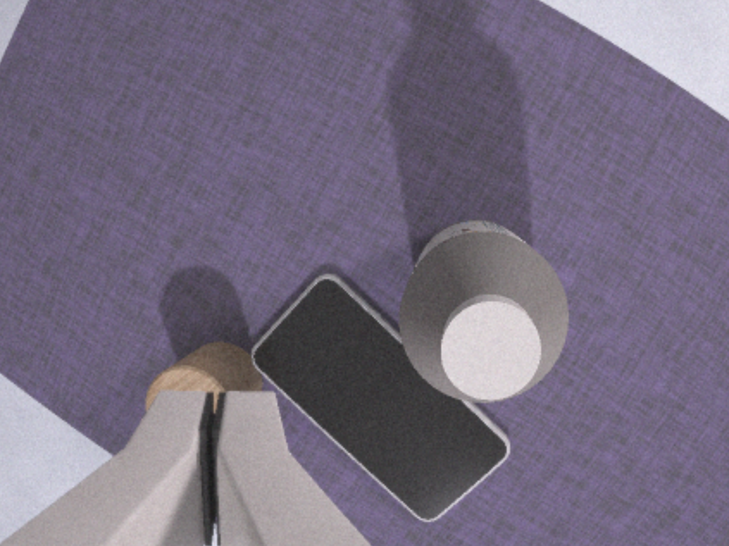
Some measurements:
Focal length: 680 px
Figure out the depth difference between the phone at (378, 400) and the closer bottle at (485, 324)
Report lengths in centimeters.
16.2 cm.
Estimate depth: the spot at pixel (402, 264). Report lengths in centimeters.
35.7 cm.
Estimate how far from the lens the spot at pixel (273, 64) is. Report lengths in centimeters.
35.3 cm.
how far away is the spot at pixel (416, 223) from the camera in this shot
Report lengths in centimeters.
35.4 cm.
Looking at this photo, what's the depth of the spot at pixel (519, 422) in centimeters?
35.9 cm.
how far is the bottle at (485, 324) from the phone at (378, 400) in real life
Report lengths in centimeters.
17.3 cm.
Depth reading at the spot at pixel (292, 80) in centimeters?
35.2 cm.
